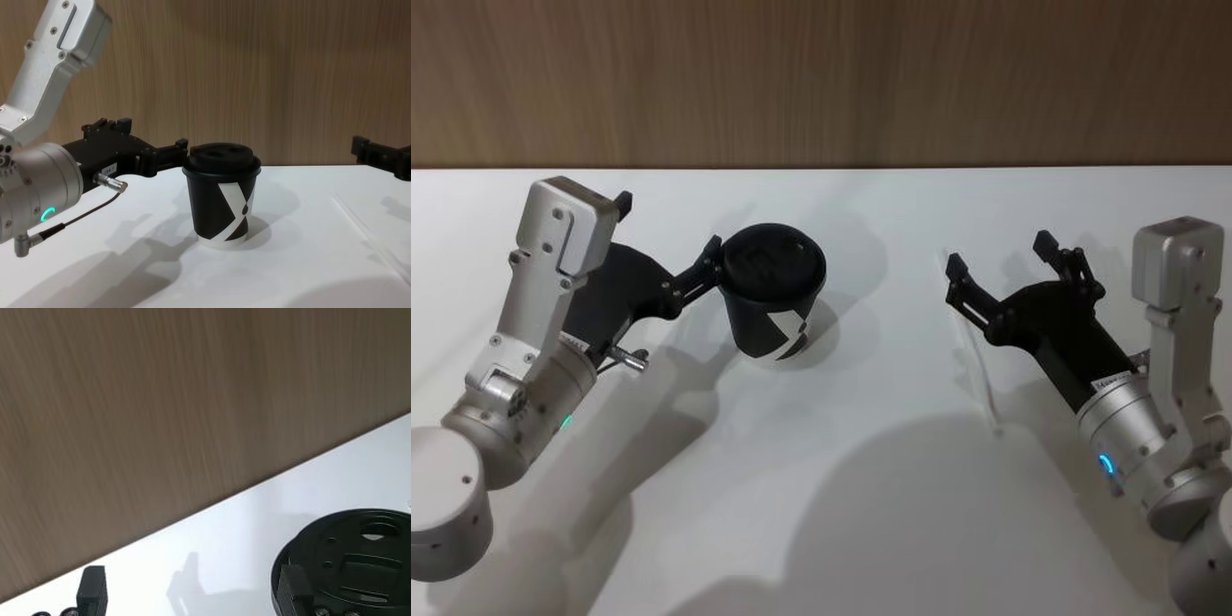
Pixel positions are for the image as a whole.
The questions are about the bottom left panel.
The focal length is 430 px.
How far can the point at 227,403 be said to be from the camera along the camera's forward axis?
1.312ft

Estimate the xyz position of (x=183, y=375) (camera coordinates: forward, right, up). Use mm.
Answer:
(368, -20, 73)

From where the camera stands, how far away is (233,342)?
1.247ft

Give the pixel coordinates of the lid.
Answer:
[378, 567]

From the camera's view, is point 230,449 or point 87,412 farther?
point 230,449

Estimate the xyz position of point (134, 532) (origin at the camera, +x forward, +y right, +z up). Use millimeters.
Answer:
(406, -69, -69)

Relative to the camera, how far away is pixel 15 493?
33.4cm

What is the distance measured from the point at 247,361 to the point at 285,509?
147mm

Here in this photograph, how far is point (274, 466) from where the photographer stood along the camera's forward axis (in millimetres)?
458

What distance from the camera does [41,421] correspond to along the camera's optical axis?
325mm

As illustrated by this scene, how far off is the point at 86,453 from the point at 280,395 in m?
0.197

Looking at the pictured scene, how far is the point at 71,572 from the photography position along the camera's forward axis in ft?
1.274

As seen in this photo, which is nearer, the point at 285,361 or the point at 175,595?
the point at 175,595

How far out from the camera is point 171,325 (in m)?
0.348

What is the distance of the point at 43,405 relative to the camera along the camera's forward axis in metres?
0.321

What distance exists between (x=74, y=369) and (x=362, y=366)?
30.2 cm

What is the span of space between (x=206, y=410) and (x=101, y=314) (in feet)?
0.405

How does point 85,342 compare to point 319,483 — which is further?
point 319,483
